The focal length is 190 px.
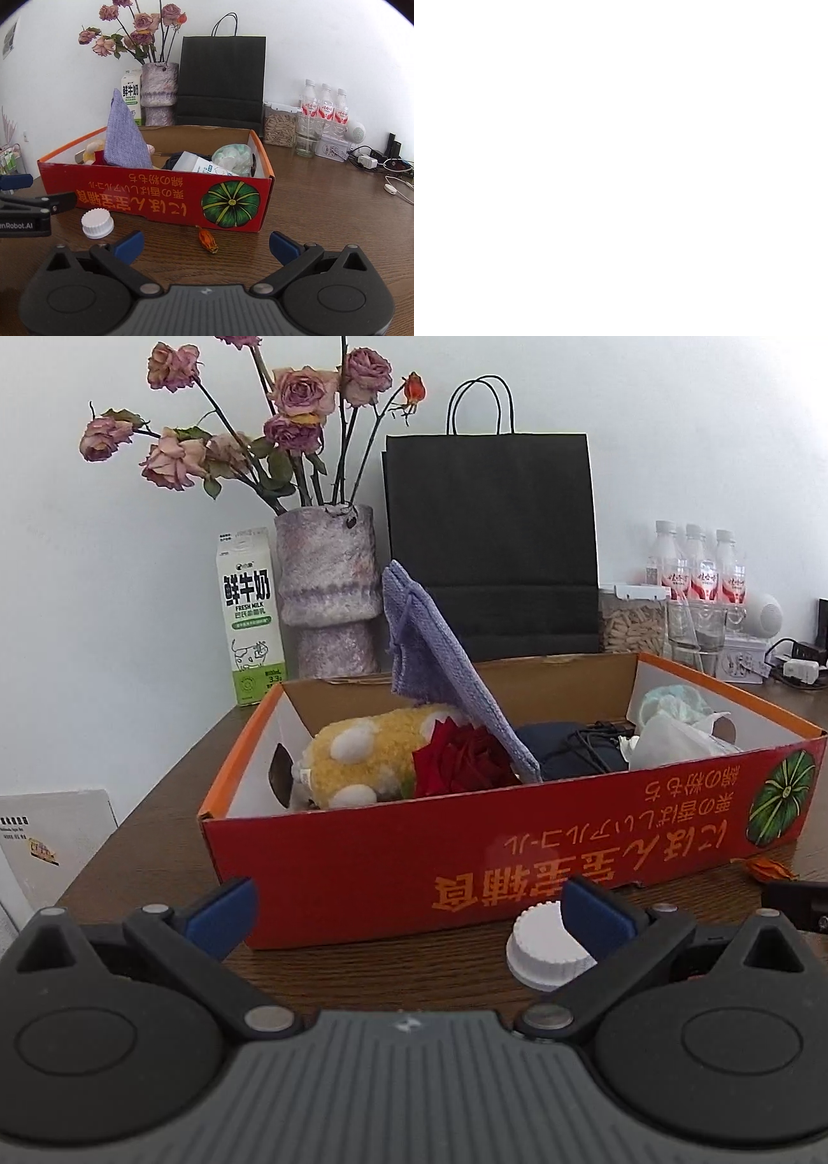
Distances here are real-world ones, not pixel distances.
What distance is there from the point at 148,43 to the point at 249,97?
0.340 m

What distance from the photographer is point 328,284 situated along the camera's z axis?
2.00 inches

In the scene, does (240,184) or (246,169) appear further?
(246,169)

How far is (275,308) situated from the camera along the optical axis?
45 mm

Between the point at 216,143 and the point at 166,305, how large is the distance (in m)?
0.370

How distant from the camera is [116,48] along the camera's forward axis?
0.435 metres

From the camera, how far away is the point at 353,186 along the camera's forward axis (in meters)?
0.330

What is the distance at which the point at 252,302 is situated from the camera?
0.160 feet

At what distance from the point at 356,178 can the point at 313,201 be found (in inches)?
8.68

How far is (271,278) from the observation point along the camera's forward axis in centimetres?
6.2

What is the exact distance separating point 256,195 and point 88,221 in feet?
0.616

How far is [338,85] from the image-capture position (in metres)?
0.479

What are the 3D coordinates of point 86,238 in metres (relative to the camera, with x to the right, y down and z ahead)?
(-0.140, 0.060, 0.186)

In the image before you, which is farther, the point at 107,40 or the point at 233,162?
the point at 107,40

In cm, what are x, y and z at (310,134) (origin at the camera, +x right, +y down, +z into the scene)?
(28.3, -14.5, 46.3)

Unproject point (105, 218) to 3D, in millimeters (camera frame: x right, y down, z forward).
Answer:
(-116, 36, 198)

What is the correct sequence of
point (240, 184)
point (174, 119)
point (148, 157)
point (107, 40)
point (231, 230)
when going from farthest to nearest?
point (174, 119), point (107, 40), point (148, 157), point (231, 230), point (240, 184)

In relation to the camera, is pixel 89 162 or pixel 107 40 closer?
pixel 89 162

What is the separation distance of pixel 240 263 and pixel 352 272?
0.422ft

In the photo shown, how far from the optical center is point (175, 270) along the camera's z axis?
164 mm

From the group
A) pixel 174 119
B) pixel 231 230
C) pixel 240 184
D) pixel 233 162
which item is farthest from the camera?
pixel 174 119

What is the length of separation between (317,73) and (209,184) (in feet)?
1.993

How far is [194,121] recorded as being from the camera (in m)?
0.559
